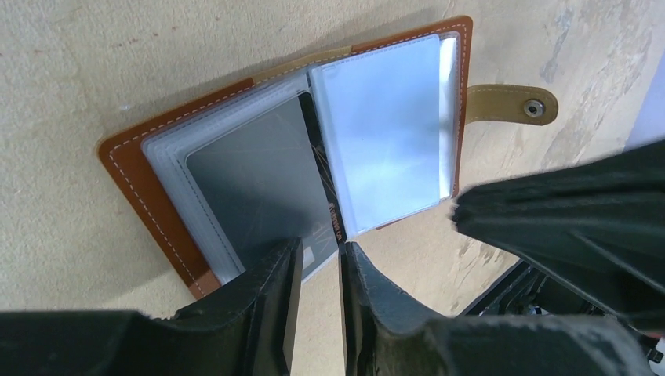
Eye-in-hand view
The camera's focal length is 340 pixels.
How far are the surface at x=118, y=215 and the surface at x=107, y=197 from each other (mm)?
approx. 8 millimeters
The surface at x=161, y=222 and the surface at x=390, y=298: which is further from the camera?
the surface at x=161, y=222
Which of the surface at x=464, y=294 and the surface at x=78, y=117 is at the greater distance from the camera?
the surface at x=464, y=294
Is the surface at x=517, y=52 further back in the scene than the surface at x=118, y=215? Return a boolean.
true
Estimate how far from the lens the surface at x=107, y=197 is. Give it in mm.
approx. 113 millimeters
